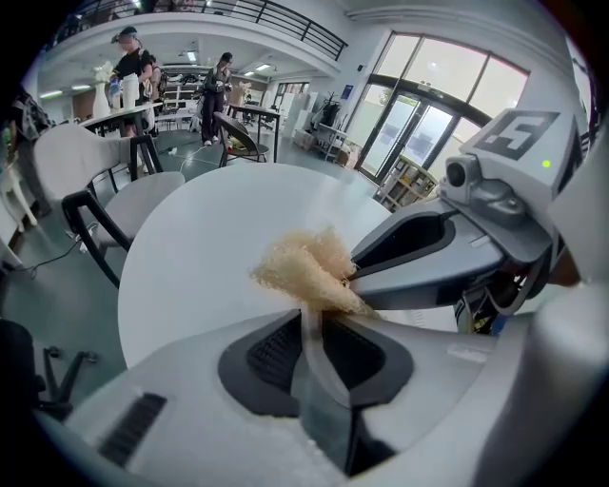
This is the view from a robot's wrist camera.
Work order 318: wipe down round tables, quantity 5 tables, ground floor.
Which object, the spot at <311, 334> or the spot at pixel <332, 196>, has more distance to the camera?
the spot at pixel <332, 196>
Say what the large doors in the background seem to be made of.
They seem to be made of glass panes set in dark frames.
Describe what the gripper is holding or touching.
The gripper is holding a fluffy, tan-coloured tuft with a pale stem.
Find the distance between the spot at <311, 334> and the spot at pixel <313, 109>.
4938 millimeters
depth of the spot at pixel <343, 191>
326 millimeters
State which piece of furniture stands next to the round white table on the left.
A light-coloured chair with dark armrests stands next to the round white table.
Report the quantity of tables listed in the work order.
The work order lists 5 tables.
